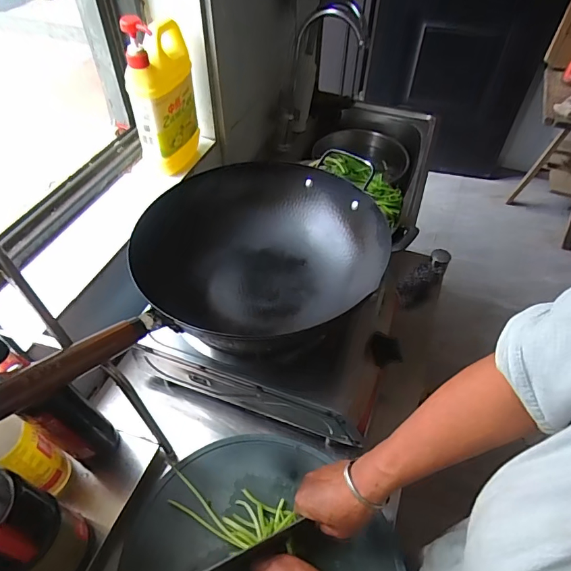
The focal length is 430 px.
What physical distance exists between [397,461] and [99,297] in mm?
467

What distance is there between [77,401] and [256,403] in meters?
0.238

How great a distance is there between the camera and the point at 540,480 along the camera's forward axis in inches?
10.20

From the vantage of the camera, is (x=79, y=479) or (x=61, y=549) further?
(x=79, y=479)

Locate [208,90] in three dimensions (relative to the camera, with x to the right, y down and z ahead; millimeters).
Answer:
(-149, -375, 854)

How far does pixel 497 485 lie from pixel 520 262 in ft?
6.775

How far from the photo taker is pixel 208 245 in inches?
25.93

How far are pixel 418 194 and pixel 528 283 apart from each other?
0.997 meters

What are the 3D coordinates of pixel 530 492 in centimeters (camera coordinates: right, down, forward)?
(15.0, 12.7, 26.0)

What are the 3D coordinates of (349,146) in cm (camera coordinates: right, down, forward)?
(19.7, -42.3, 135.7)

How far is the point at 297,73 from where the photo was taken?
1157 mm

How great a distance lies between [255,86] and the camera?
1.107 m

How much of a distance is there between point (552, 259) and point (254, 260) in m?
1.967

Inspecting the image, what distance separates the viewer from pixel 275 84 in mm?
1124

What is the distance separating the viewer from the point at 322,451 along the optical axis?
0.619m

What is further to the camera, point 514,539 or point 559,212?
point 559,212

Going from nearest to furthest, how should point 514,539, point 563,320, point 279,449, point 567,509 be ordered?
point 567,509, point 514,539, point 563,320, point 279,449

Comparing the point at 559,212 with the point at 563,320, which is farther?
the point at 559,212

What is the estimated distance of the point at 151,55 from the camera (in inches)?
26.73

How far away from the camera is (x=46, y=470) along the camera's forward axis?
1.710 feet

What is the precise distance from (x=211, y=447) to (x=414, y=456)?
318 mm

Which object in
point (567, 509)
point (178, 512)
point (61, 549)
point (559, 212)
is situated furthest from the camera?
point (559, 212)

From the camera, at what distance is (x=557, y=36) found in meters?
2.154
